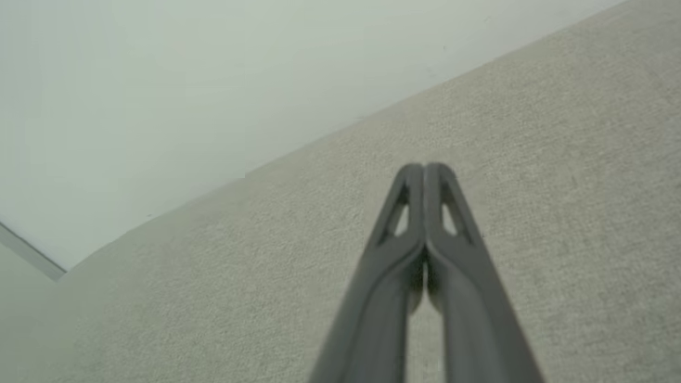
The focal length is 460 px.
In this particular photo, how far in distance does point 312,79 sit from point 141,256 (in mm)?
336

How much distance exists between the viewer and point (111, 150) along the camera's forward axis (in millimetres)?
908

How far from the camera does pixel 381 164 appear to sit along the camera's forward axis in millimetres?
382

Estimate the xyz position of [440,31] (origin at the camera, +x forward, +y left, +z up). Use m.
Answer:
(0.610, -0.139, 0.226)

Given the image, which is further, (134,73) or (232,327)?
(134,73)

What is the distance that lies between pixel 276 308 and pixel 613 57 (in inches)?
11.78

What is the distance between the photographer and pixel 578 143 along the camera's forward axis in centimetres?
25.4

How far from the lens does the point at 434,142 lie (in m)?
0.357

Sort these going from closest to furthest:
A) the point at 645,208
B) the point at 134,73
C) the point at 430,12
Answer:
1. the point at 645,208
2. the point at 430,12
3. the point at 134,73

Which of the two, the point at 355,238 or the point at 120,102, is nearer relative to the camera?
the point at 355,238

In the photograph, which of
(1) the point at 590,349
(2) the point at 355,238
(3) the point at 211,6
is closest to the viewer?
(1) the point at 590,349

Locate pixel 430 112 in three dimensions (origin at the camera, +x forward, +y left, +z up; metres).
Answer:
(0.408, -0.083, 0.073)

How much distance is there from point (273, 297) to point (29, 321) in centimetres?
51.1

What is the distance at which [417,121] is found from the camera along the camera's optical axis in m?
0.412

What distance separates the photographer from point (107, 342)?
0.443 m

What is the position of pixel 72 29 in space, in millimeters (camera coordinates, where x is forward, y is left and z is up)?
(751, 412, 254)

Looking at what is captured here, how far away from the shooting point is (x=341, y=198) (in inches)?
14.81

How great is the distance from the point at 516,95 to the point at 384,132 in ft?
0.454

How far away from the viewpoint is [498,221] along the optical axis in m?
0.250

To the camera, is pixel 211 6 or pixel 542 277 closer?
pixel 542 277

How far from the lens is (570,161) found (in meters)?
0.248

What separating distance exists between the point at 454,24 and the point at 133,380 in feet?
1.746

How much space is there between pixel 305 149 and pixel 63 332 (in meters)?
0.314
